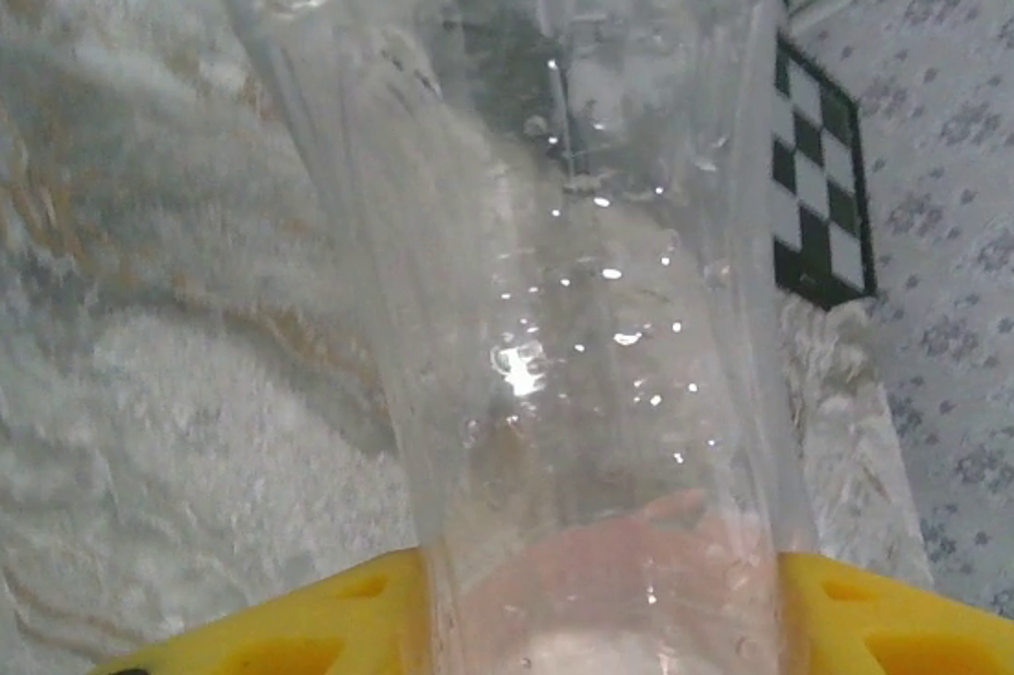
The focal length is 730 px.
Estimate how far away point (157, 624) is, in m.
0.221
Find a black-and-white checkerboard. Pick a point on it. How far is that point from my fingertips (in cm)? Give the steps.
Where the fingertips would meet: at (601, 597), depth ≈ 9.3 cm
Black-and-white checkerboard: at (817, 166), depth ≈ 51.7 cm
Ahead = object depth − fingertip depth = 51.7 − 9.3 = 42.4 cm
Right of the fingertips ≈ 16.1 cm
Down from the fingertips ≈ -14.9 cm
Distance = √(ahead² + right² + down²) = √(42.4² + 16.1² + (-14.9)²) = 47.7 cm
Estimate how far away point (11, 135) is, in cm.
22.7
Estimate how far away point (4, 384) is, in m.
0.211
